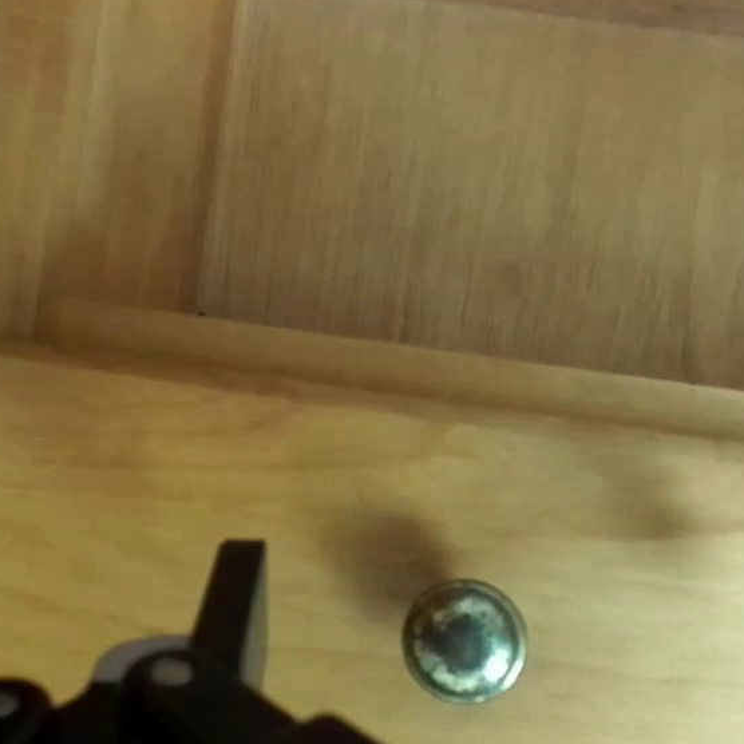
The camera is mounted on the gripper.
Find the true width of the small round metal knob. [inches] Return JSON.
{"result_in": 0.8}
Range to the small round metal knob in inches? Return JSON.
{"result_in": 6.4}
